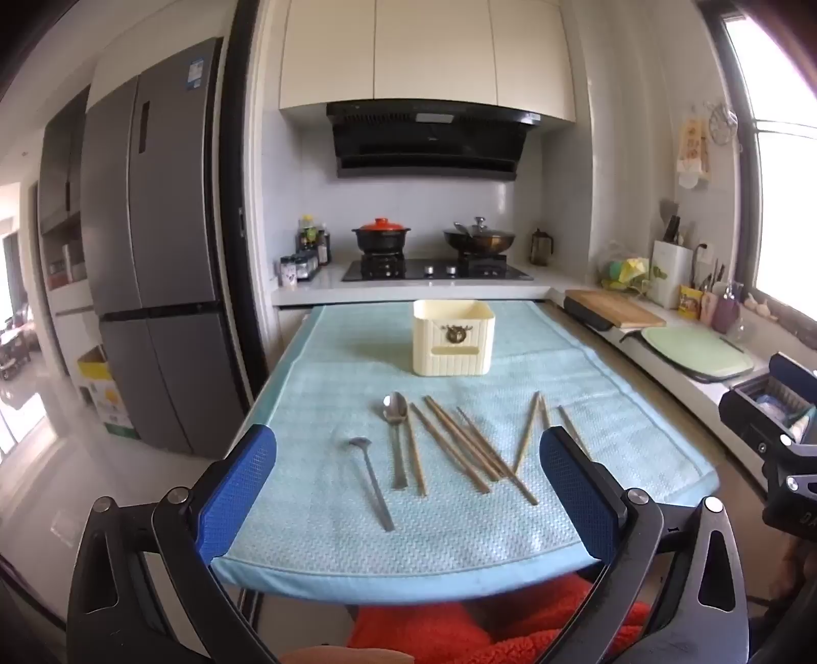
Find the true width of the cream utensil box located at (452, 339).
Around 0.157m
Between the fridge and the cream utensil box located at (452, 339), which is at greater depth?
The fridge
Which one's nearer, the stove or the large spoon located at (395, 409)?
The large spoon
